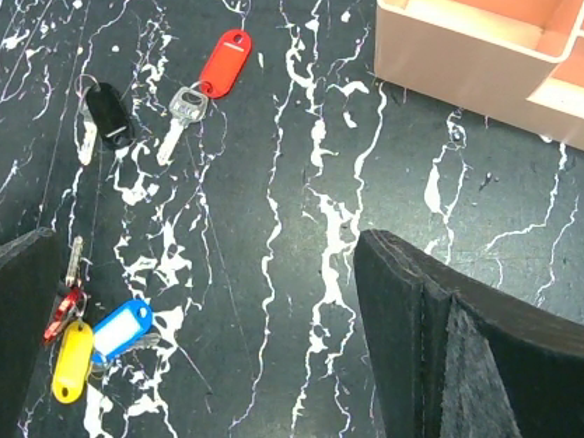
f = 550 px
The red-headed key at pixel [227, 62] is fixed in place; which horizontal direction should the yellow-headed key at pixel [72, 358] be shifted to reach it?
right
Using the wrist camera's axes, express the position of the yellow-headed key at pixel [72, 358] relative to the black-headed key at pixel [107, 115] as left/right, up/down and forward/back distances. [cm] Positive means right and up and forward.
[-1.5, -15.1, -2.9]
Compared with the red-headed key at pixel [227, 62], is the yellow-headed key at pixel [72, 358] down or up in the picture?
down
